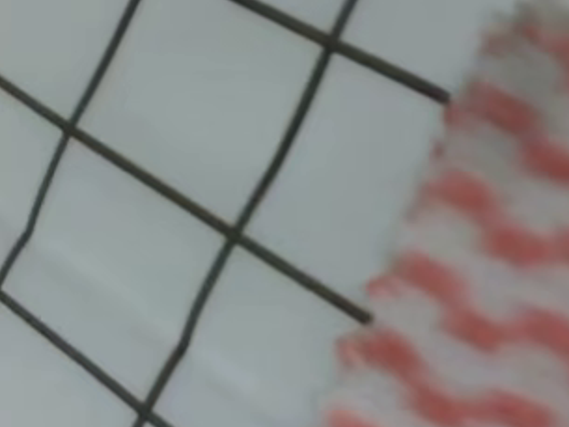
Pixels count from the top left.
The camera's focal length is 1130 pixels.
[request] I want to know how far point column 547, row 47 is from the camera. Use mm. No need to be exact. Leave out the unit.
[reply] 189
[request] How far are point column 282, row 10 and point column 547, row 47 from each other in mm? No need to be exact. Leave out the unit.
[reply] 51
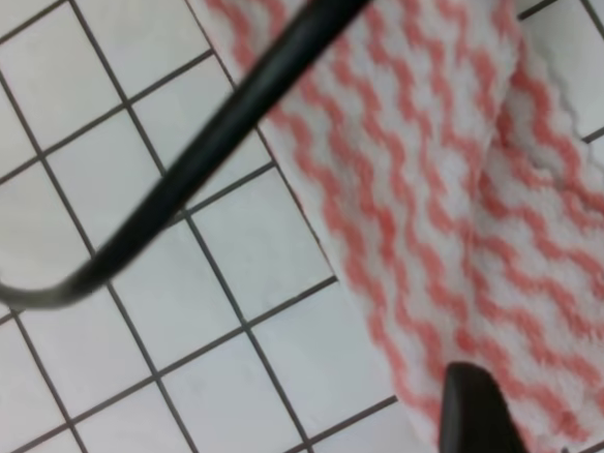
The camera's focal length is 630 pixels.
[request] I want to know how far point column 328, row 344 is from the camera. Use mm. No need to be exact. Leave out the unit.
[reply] 234
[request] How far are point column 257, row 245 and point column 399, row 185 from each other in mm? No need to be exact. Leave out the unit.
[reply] 57
